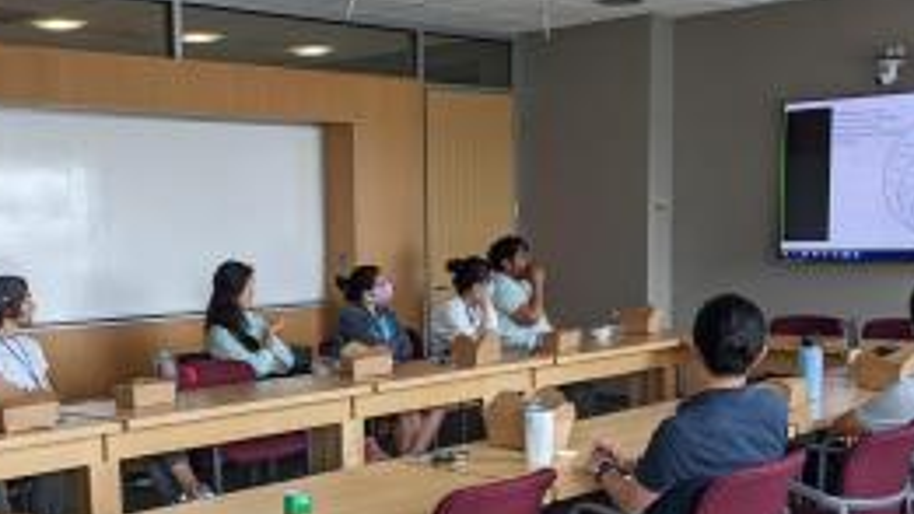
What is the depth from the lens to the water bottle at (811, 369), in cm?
484.0
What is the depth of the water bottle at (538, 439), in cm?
355.3
